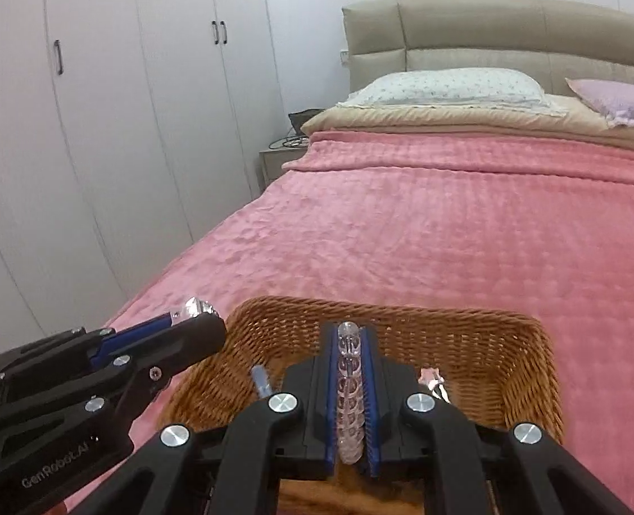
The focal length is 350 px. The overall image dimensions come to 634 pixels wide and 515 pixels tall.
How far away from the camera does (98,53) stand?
2.881 ft

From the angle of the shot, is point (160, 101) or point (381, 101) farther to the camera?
point (160, 101)

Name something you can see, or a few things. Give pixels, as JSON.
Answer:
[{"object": "clear bead bracelet", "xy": [350, 393]}]

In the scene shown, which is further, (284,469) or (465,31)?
(465,31)

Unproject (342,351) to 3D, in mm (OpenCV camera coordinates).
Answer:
(7, 29, 105)

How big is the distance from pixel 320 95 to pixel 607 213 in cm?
169.8

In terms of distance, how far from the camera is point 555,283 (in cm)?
36.5

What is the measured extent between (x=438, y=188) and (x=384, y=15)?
45.85 inches

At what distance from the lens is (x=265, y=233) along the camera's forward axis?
0.63 meters

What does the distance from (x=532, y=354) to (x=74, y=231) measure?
1.23 meters

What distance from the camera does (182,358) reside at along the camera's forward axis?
0.13 m

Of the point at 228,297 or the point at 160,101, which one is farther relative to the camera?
the point at 160,101

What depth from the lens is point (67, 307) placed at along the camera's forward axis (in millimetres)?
934

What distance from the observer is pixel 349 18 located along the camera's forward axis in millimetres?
1385

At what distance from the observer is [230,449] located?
6.5 centimetres

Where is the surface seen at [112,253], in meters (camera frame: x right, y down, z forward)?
(-0.746, -0.012, 1.102)

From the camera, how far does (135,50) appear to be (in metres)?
1.02

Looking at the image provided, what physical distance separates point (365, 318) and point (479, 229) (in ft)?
1.04
